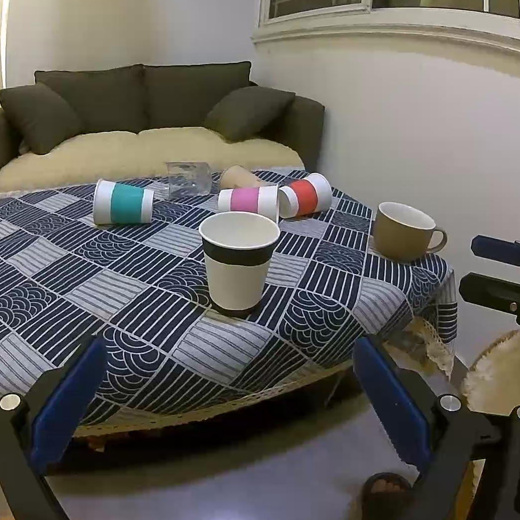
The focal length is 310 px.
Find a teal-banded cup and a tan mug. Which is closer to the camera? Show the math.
Teal-banded cup: pixel (118, 203), depth ≈ 44.0 cm
Tan mug: pixel (403, 230), depth ≈ 39.9 cm
Comparison: 39.9 < 44.0
Closer to the camera: tan mug
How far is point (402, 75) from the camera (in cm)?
71.4
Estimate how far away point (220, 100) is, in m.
1.357
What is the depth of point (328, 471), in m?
0.507
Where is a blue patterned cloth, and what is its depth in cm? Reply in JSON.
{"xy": [37, 277], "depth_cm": 34.0}
